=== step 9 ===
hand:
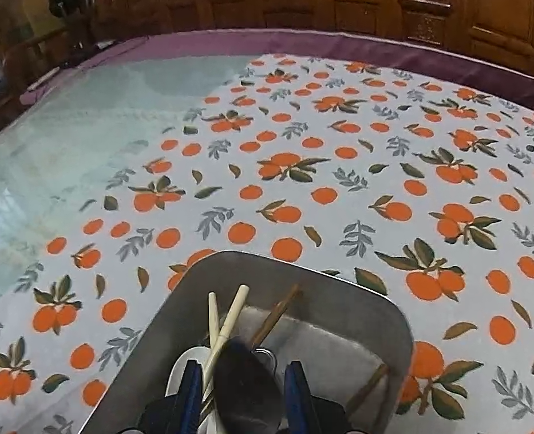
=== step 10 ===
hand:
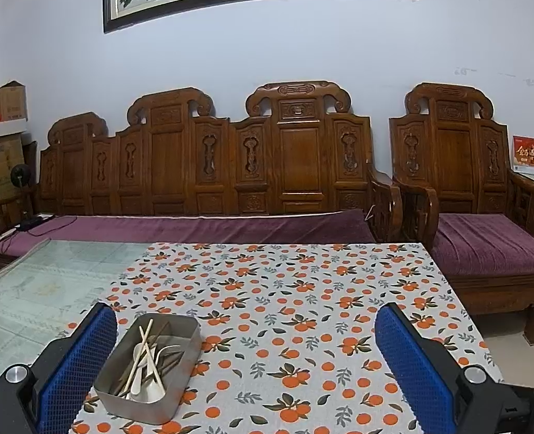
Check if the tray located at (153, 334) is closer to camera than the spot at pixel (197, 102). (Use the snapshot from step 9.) Yes
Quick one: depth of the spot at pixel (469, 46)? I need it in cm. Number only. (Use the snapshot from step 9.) 86.0
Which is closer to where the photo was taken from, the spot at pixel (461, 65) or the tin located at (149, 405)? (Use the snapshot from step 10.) tin located at (149, 405)
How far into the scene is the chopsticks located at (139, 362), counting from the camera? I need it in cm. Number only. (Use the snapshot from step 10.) 46.5
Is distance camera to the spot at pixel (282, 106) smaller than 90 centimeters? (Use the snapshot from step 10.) No
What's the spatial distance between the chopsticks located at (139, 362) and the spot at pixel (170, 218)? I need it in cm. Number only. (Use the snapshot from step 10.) 114.4
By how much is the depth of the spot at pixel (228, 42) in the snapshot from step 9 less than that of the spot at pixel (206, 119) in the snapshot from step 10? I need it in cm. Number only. 54.9
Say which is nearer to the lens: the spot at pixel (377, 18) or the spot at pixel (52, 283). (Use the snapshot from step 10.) spot at pixel (52, 283)
